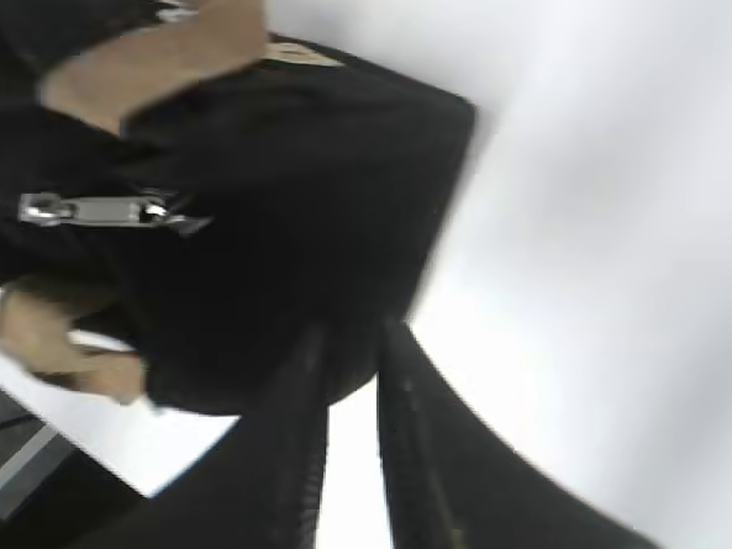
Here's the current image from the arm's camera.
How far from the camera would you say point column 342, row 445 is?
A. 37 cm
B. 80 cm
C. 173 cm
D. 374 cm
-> A
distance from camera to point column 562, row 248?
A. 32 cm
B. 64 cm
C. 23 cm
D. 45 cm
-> A
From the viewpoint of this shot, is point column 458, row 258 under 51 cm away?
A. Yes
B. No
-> A
